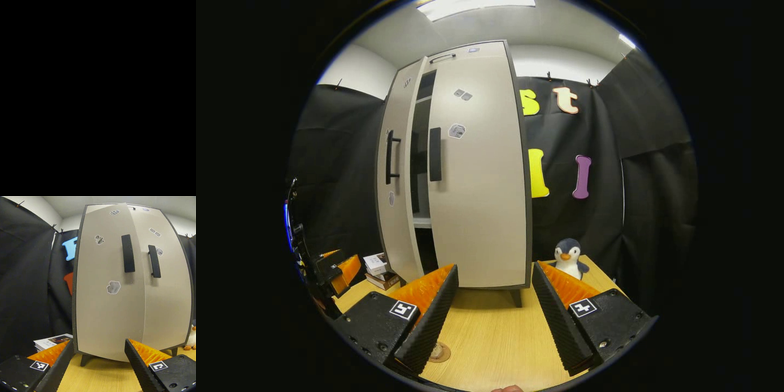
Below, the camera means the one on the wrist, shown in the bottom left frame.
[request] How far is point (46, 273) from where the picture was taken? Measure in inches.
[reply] About 29.3in
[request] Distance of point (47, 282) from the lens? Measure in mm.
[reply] About 777mm
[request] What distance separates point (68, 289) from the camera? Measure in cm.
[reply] About 75.6cm
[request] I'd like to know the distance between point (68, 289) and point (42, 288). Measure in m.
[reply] About 0.192m
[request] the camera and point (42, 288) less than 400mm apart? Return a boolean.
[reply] False
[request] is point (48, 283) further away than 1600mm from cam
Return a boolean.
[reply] False
